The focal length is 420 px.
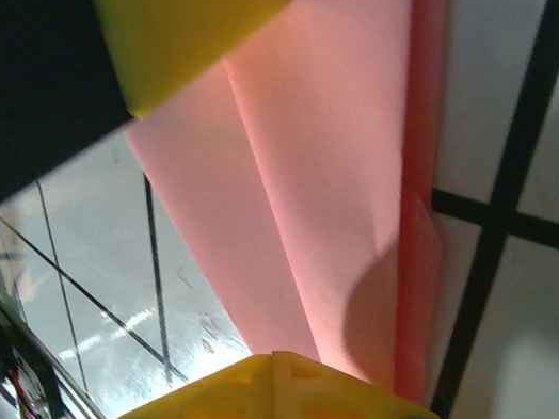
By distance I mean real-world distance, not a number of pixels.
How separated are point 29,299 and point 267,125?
28.0cm

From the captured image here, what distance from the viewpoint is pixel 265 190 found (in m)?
0.10

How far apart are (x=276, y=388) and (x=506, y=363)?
0.131ft

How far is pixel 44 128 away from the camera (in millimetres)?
58

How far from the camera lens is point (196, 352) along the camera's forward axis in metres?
0.15

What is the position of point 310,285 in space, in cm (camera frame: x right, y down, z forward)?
(0.7, 1.7, 9.7)

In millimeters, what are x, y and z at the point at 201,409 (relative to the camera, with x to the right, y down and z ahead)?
(-13, 34, 69)

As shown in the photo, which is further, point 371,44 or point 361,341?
point 361,341

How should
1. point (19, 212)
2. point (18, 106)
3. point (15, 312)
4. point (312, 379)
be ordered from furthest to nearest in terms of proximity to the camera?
point (15, 312), point (19, 212), point (312, 379), point (18, 106)

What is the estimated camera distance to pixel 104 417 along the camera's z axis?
0.26m

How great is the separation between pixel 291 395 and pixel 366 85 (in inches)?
2.13

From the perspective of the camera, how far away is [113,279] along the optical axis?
0.18m

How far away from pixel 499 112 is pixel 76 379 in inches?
11.74

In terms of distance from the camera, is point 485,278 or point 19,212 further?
point 19,212

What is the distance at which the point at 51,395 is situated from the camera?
0.32 meters

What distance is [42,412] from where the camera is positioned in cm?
33.7

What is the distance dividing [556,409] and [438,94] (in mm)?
55

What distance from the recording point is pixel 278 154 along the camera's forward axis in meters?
0.09

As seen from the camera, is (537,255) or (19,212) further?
(19,212)

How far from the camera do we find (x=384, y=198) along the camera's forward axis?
0.08 m

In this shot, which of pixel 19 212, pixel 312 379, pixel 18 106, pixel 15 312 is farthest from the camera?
pixel 15 312

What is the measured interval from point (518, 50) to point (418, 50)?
0.01 m

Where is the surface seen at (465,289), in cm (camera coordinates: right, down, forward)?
(3.2, 1.4, 7.4)
